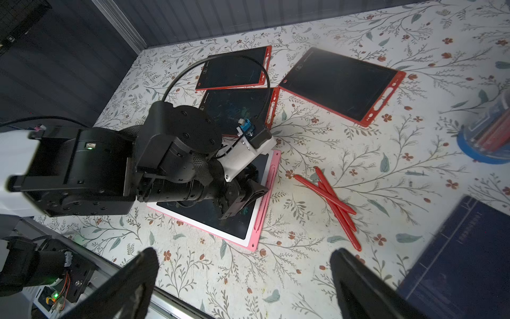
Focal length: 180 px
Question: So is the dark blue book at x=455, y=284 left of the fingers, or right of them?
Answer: I'd say right.

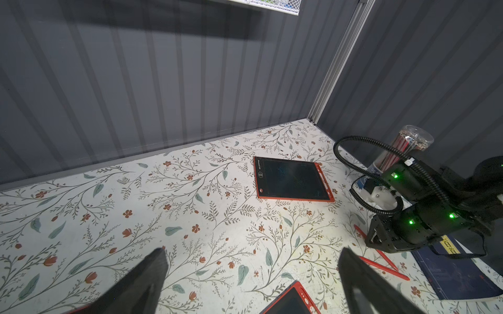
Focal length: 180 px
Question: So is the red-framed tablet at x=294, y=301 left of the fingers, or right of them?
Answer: I'd say right.

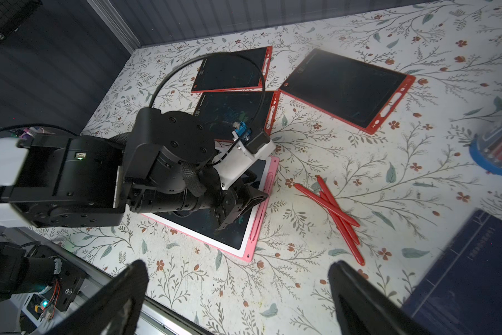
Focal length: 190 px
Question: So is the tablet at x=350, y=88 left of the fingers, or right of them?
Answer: I'd say right.

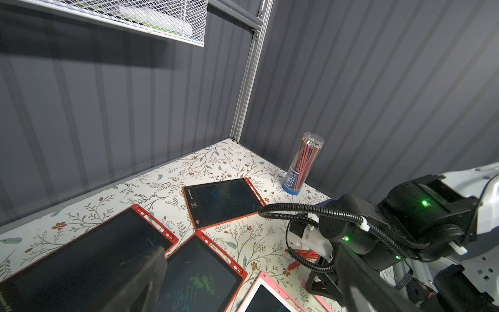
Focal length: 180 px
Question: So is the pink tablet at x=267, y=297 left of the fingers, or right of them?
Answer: I'd say right.

